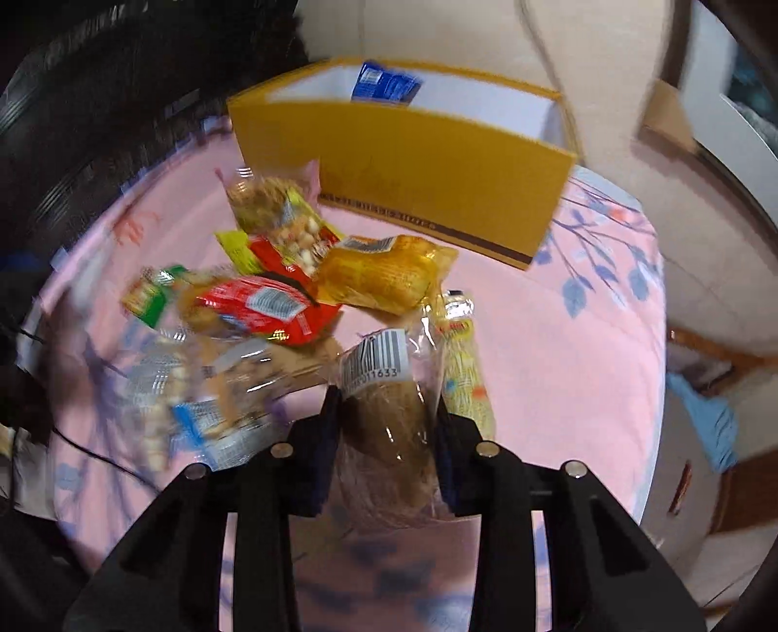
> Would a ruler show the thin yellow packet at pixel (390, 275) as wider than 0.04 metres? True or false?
True
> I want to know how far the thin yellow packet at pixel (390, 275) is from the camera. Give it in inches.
7 inches
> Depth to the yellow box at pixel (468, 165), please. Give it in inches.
7 inches
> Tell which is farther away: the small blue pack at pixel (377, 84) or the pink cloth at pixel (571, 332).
The small blue pack
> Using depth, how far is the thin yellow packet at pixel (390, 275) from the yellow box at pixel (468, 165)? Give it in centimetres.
10 centimetres
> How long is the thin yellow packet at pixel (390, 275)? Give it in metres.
0.09 metres
